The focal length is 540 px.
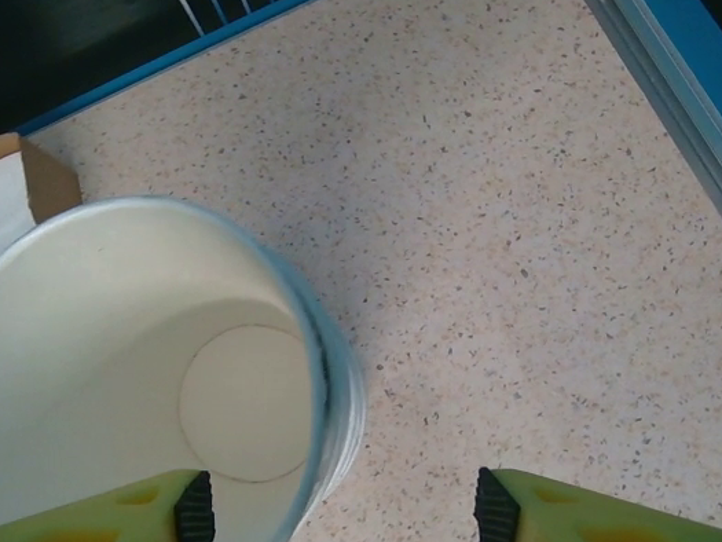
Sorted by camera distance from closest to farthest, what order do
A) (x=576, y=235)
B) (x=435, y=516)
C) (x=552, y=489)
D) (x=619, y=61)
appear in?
(x=552, y=489), (x=435, y=516), (x=576, y=235), (x=619, y=61)

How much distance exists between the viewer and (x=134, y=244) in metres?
0.132

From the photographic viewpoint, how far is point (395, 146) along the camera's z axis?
1.117 ft

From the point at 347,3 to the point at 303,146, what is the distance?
0.106 m

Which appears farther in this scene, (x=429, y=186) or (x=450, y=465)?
(x=429, y=186)

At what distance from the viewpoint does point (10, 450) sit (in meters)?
0.122

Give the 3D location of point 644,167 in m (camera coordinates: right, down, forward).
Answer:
(0.165, -0.060, 0.324)

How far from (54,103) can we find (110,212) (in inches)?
12.88

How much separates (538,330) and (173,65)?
0.301 m

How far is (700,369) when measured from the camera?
0.294 metres

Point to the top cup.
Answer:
[101,359]

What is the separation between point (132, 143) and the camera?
14.08 inches

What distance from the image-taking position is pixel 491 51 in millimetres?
350

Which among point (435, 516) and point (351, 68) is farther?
point (351, 68)

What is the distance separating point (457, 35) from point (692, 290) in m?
0.209

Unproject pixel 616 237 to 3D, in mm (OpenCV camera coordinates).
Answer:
(146, -19, 315)

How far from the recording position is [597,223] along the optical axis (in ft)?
1.044

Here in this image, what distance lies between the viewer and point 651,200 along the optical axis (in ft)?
1.045
